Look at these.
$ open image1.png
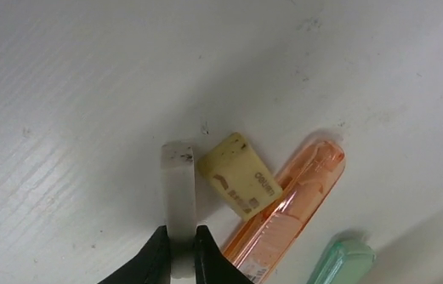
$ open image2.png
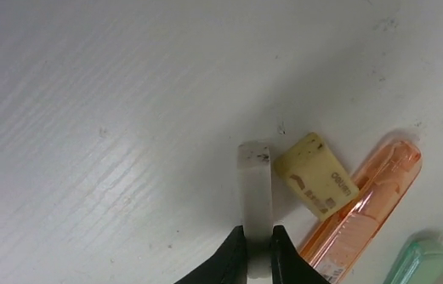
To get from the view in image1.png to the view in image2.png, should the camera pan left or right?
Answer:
left
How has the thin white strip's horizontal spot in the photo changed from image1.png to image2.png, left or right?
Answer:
right
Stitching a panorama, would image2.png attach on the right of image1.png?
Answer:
no
